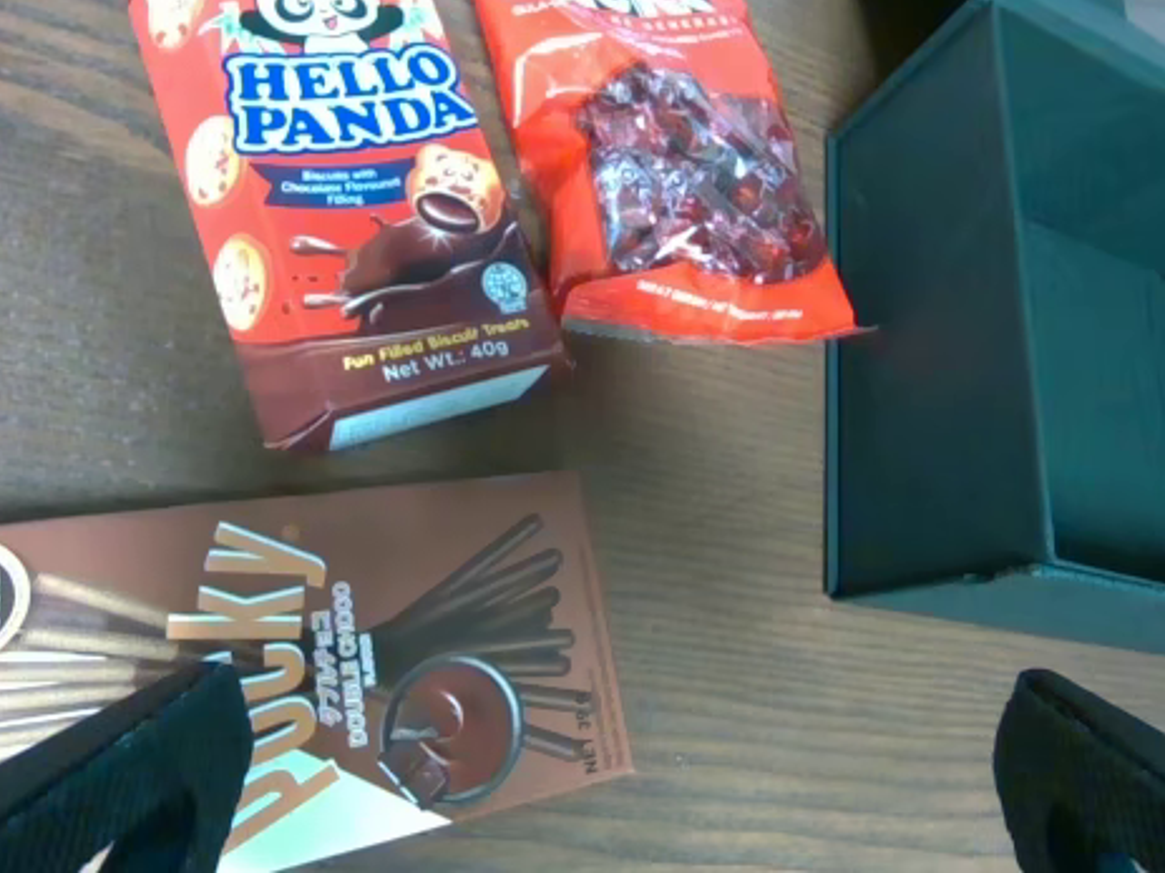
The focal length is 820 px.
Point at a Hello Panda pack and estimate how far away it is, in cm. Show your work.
Pixel: (386, 303)
Endpoints: (196, 221), (480, 132)
Span in pixels = sqrt((480 - 196)^2 + (221 - 132)^2) = 298 px
True span: about 7.2 cm
Distance = focal length * true span / span in pixels = 820 * 7.2 / 298 = 19.8 cm
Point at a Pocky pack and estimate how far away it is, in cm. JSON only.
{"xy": [396, 605], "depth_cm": 18.5}
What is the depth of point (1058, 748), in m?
0.08
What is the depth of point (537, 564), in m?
0.20
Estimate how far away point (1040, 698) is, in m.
0.09
